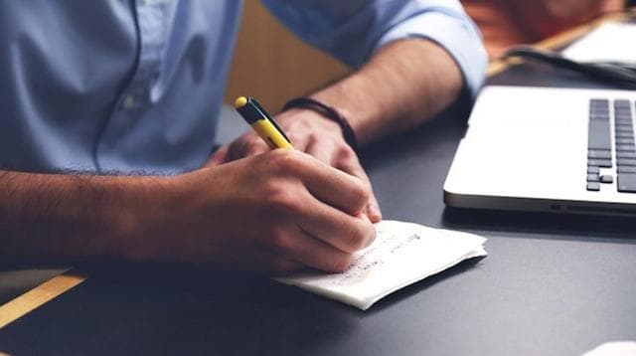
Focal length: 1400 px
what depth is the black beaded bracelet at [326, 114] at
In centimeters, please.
110.7 centimeters from the camera.
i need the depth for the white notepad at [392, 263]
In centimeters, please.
The white notepad at [392, 263] sits about 87.2 centimeters away.
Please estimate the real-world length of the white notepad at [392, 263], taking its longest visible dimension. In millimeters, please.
About 132 millimeters.
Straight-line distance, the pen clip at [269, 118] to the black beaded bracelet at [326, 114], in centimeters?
Straight line: 20.1 centimeters.
